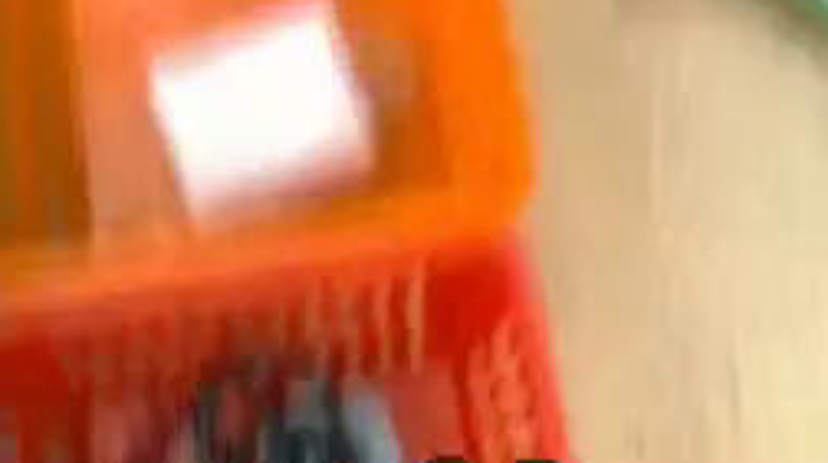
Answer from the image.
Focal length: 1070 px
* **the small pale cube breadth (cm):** 4.3
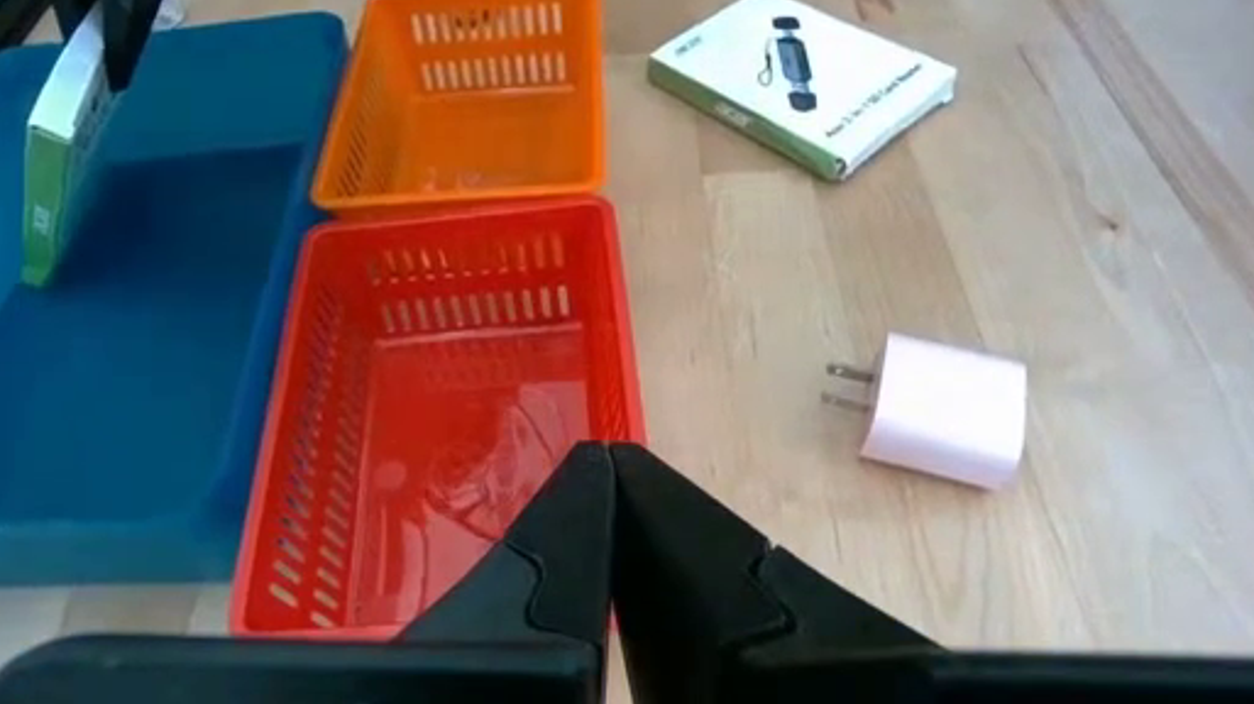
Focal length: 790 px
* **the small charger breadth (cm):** 4.3
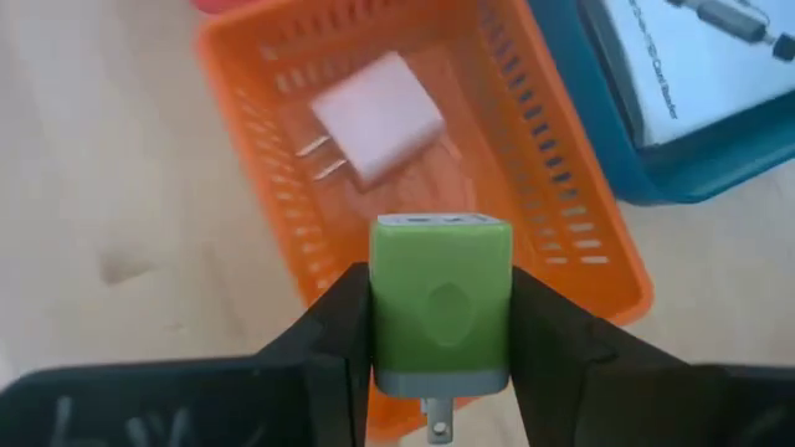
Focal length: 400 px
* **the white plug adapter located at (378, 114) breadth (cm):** 4.3
